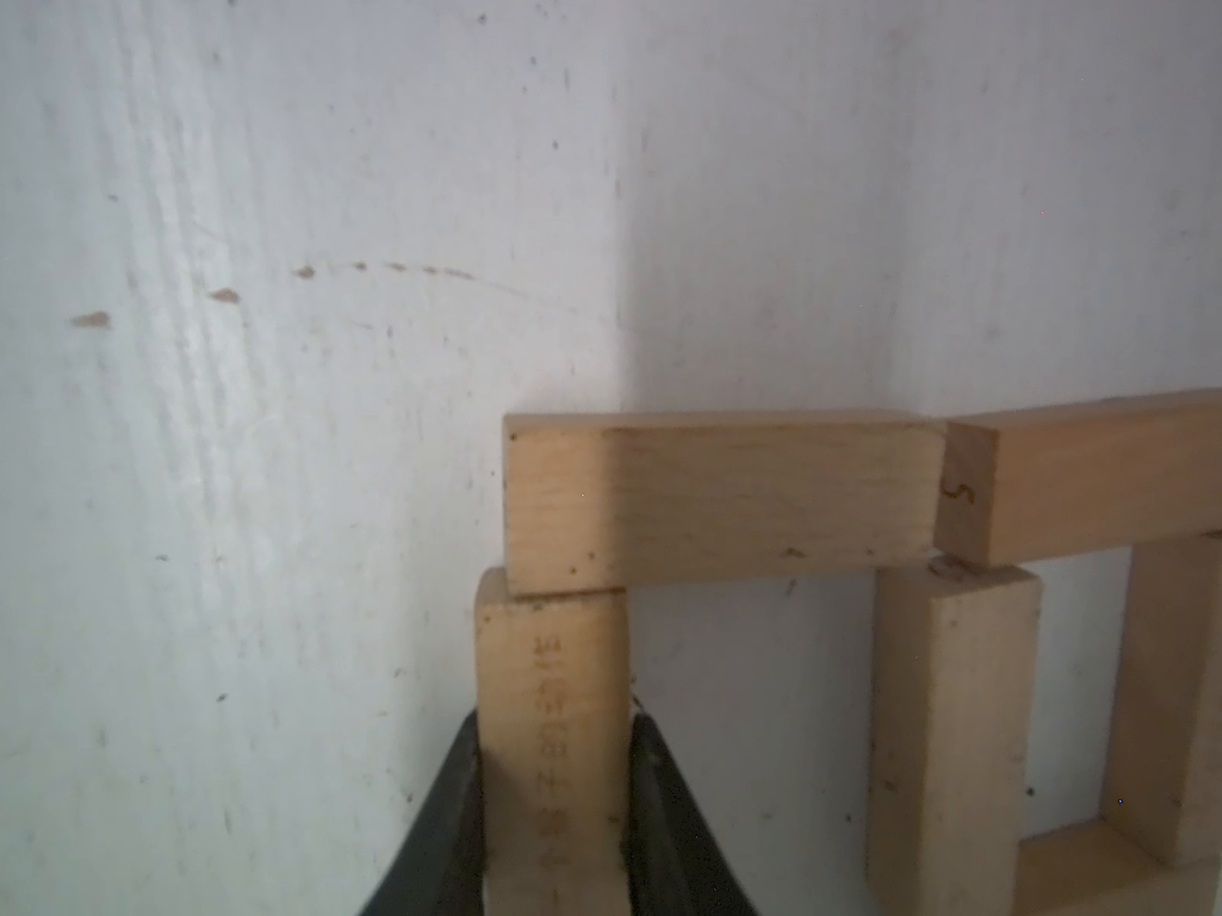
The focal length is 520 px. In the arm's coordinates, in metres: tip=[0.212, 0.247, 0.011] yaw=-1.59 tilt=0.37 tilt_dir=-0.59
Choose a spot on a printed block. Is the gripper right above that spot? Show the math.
Printed block: pixel (553, 791)
Where the gripper would land: (552, 747)
Error right in the image ≈ -0.002 m
Error up in the image ≈ 0.002 m
Image right, in the arm's axes = (cos(yaw), sin(yaw)) = (cos(-1.59), sin(-1.59)) = (-0.019, -1.000)
Image up, in the arm's axes = (-sin(yaw), cos(yaw)) = (1.000, -0.019)
Move = error right * image right + error up * image up = -0.002 * (-0.019, -1.000) + 0.002 * (1.000, -0.019) = (0.002, 0.002) m
Goal = tip + move = (0.212, 0.247) + (0.002, 0.002) = (0.214, 0.249) m
Length of the move = sqrt(0.002^2 + 0.002^2) = 0.003 m
Lined up (within 0.02 m)? 0.003 < 0.02, so yes
